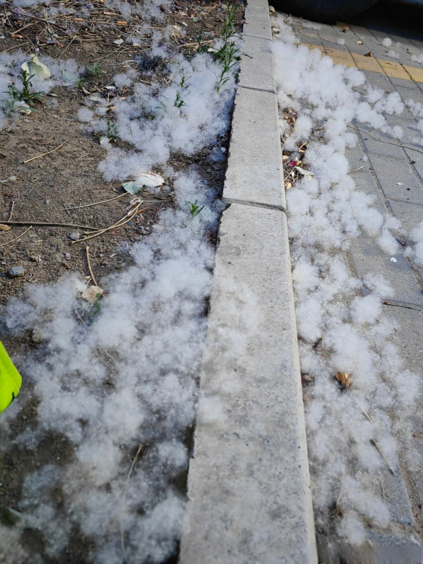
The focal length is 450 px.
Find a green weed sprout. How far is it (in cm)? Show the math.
Position in the image: (26, 91)
Opposite edges: (10, 84), (42, 100)
Apparent size = sqrt((42 - 10)^2 + (100 - 84)^2) = 36 px
Physical size ≈ 7.7 cm
Depth = focal length * physical size / apparent size = 450 * 7.7 / 36 = 96.2 cm
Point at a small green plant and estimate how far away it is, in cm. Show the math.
Position in the image: (227, 64)
Opposite edges: (218, 91), (234, 42)
Apparent size = sqrt((234 - 218)^2 + (91 - 42)^2) = 52 px
Physical size ≈ 14.0 cm
Depth = focal length * physical size / apparent size = 450 * 14.0 / 52 = 121.2 cm
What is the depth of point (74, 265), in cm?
73.1
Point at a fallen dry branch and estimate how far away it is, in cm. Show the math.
Position in the image: (46, 224)
Opposite edges: (1, 222), (96, 228)
Apparent size = sqrt((96 - 1)^2 + (228 - 222)^2) = 95 px
Physical size ≈ 16.3 cm
Depth = focal length * physical size / apparent size = 450 * 16.3 / 95 = 77.2 cm
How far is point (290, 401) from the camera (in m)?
0.613
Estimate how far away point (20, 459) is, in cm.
55.9
